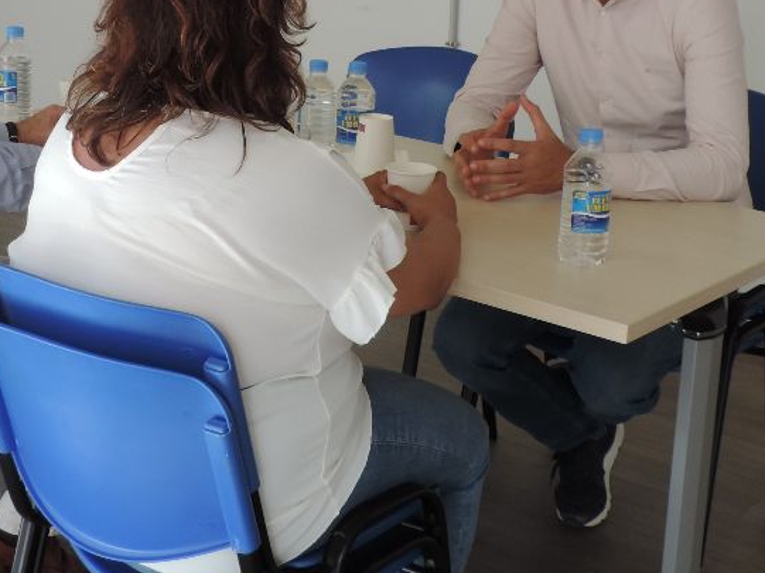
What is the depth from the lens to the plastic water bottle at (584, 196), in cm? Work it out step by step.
Edge pixels: (591, 127), (582, 265)
True span parallel to the image plane ≈ 20.9 cm
Span in pixels = √((591 − 582)² + (265 − 127)²) = 138 px
Focal length ≈ 1350 px
Distance = focal length × true span / span in pixels = 1350 × 20.9 / 138 = 204.5 cm
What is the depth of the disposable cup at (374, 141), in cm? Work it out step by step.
Edge pixels: (371, 112), (369, 176)
True span parallel to the image plane ≈ 11.7 cm
Span in pixels = √((371 − 369)² + (176 − 112)²) = 64 px
Distance = focal length × true span / span in pixels = 1350 × 11.7 / 64 = 246.8 cm
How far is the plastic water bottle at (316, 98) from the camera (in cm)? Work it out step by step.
Edge pixels: (320, 58), (316, 143)
True span parallel to the image plane ≈ 17.9 cm
Span in pixels = √((320 − 316)² + (143 − 58)²) = 85 px
Distance = focal length × true span / span in pixels = 1350 × 17.9 / 85 = 284.3 cm
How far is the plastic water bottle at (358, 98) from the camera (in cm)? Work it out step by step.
Edge pixels: (359, 60), (352, 147)
True span parallel to the image plane ≈ 18.4 cm
Span in pixels = √((359 − 352)² + (147 − 60)²) = 87 px
Distance = focal length × true span / span in pixels = 1350 × 18.4 / 87 = 285.5 cm
